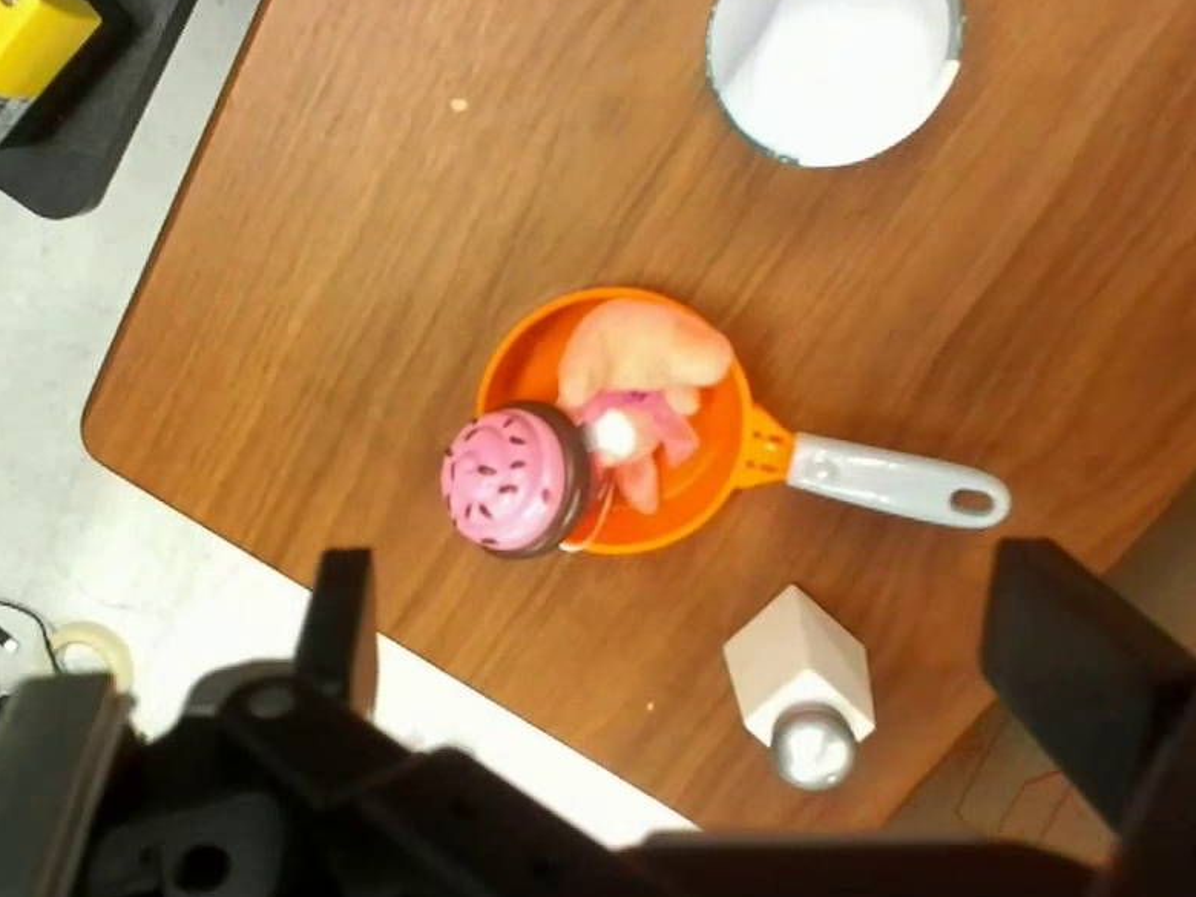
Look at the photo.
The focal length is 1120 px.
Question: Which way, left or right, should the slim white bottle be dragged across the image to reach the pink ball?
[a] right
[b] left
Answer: b

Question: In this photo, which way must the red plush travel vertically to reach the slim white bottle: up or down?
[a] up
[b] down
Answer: b

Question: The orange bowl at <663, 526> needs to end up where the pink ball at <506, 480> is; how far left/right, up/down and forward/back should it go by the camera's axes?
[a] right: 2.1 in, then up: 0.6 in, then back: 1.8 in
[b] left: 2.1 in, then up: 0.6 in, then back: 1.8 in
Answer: b

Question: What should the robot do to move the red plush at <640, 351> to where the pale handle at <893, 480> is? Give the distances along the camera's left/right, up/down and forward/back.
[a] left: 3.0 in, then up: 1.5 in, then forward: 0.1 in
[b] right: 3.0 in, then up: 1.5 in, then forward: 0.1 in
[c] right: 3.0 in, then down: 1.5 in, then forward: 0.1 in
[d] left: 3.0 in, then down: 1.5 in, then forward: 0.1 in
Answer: c

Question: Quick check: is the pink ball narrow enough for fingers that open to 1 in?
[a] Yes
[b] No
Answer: b

